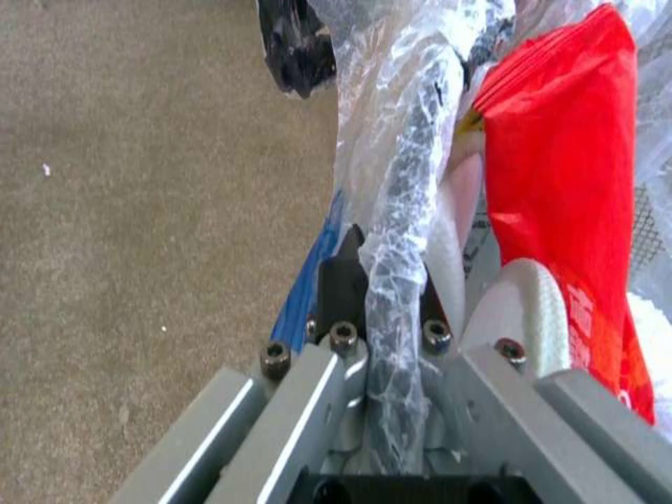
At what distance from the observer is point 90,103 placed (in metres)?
0.508

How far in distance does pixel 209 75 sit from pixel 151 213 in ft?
0.816

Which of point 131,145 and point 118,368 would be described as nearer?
point 118,368

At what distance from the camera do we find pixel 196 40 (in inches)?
24.95

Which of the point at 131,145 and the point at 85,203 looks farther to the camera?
the point at 131,145

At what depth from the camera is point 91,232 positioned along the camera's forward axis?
1.377 ft

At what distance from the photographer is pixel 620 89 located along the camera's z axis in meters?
0.133

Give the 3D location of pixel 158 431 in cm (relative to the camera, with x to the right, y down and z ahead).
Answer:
(-18.0, 13.5, 34.5)

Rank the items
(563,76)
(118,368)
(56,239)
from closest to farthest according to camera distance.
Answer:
(563,76), (118,368), (56,239)

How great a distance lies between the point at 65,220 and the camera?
0.419 m

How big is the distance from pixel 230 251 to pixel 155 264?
0.302ft

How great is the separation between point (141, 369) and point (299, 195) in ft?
0.919

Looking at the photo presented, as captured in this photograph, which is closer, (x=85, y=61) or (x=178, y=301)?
(x=178, y=301)

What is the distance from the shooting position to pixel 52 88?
50.2 cm

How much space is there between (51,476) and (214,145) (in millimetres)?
367

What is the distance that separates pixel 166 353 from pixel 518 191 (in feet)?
1.205

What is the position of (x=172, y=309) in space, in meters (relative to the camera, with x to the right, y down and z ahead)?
(-0.193, 0.048, 0.404)

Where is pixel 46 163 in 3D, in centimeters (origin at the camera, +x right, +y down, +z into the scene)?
(-38.3, -9.1, 44.7)

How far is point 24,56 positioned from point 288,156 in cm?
41.5

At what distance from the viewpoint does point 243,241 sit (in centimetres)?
47.1

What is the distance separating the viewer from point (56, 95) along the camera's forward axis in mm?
499

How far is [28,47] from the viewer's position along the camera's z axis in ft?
1.728

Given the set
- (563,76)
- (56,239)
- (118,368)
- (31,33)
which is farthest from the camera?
(31,33)
